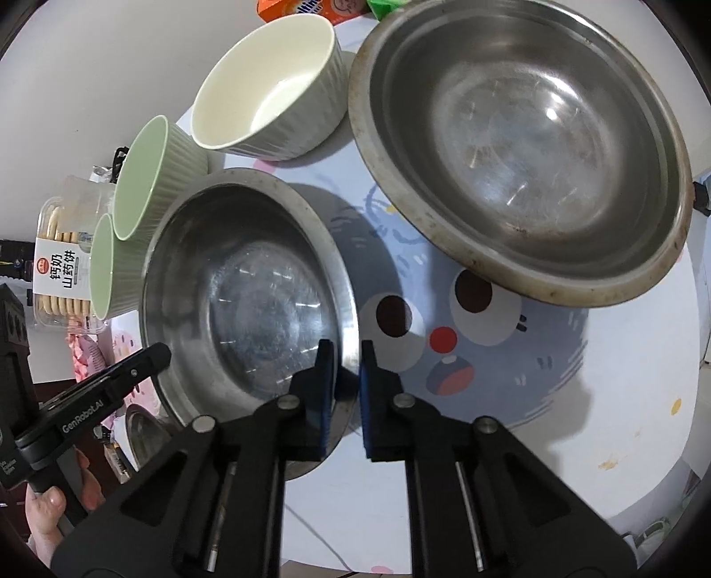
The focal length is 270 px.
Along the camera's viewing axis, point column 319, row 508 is 6 inches out.
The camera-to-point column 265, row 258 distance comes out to 7 inches.
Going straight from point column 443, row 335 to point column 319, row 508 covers 7 inches.
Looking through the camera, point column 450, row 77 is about 5 inches away.
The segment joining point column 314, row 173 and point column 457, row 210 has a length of 4 inches.
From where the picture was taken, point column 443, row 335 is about 5 inches away.
